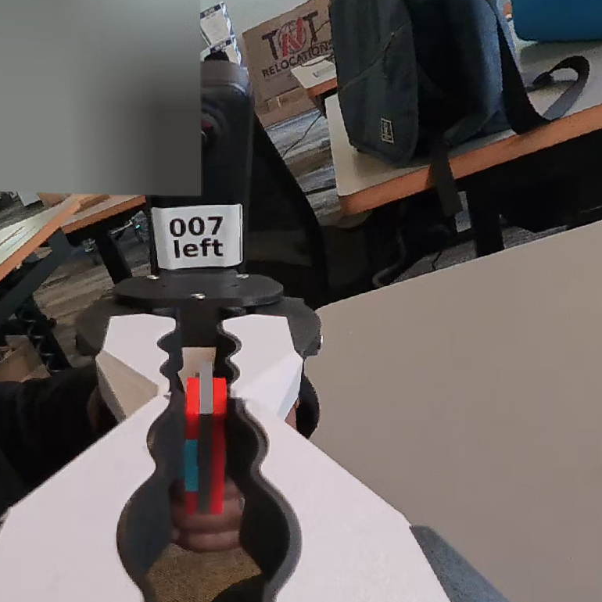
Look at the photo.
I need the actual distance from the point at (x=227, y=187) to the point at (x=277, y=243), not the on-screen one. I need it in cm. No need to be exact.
128 cm
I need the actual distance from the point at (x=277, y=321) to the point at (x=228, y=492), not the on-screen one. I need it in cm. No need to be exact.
7 cm
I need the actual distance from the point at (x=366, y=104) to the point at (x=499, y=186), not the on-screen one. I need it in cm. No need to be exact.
28 cm
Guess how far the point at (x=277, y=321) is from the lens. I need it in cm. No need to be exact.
24 cm
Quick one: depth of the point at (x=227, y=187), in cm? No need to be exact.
28 cm
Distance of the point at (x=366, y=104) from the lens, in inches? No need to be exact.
47 in
